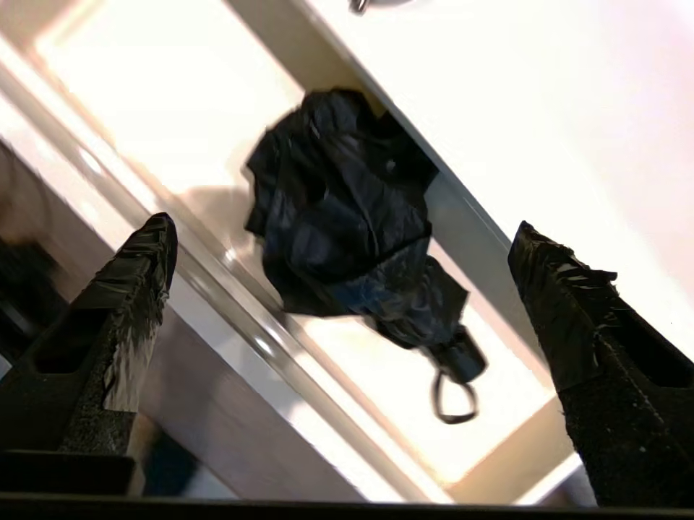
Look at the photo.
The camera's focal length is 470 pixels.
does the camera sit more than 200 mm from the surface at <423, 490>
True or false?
true
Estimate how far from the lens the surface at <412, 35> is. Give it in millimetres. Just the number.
257
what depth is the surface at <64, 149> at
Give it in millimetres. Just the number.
260
